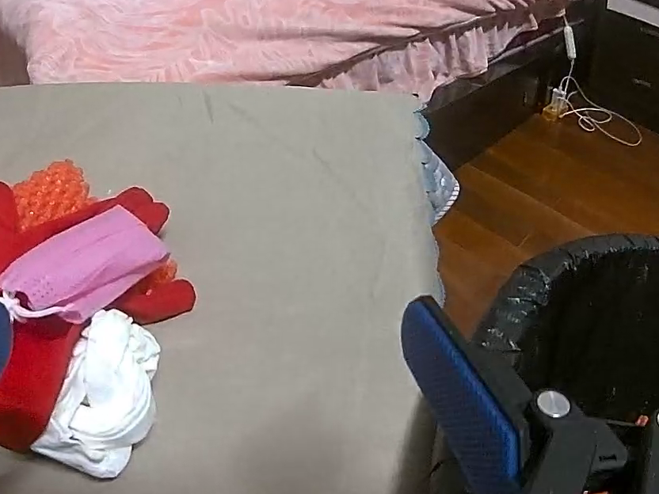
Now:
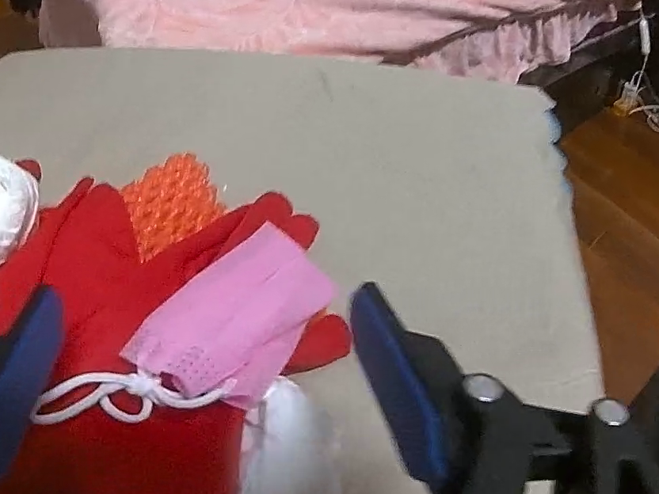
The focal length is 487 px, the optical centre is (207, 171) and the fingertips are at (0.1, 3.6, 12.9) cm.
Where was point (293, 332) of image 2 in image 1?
[127, 277]
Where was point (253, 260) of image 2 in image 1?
[97, 226]
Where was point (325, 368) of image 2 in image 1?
[174, 319]
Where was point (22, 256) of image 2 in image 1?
out of view
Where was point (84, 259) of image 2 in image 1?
out of view
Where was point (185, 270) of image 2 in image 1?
[48, 234]
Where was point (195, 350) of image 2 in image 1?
[39, 277]
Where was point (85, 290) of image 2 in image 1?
out of view
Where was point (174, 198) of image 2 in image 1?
[53, 192]
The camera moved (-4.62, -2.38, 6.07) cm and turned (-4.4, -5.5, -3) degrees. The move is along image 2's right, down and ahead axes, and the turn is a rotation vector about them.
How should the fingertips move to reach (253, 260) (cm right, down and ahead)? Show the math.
Match in image 1: (97, 226)
Lens distortion: small
Corrected for the turn = (97, 226) rotated by (4.4, 5.5, 3) degrees = (144, 183)
Disparity in x = 144 - 253 = -109 px
Pixels from centre = 144 - 207 = -63 px
Depth = (focal length * move right - pixels from centre * move ahead) / disparity = (487 * (-4.62) - (-63) * 6.07) / (-109) = (-2249.94 - (-382.41)) / (-109) = -1867.53 / (-109) = 17.1 cm
Right of the camera = (x - centre x) * depth / focal length = (253 - 207) * 17.1 / 487 = 1.6 cm
Down from the camera = (y - centre y) * depth / focal length = (260 - 171) * 17.1 / 487 = 3.1 cm
From the fingertips = (right, down, depth) - fingertips = (1.6, 3.1, 17.1) - (0.1, 3.6, 12.9) = (1.5, -0.5, 4.2) cm
Would closing now pinch that exact spot? no
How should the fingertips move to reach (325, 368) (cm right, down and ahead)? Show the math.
Match in image 1: (174, 319)
Lens distortion: too large to triangulate
Depth by eye ~ 18.1 cm
Right of the camera ~ 4.8 cm
Down from the camera ~ 8.0 cm
From the fingertips = (right, down, depth) - fingertips = (4.8, 8.0, 18.1) - (0.1, 3.6, 12.9) = (4.7, 4.4, 5.2) cm
Would closing now pinch that exact spot? no
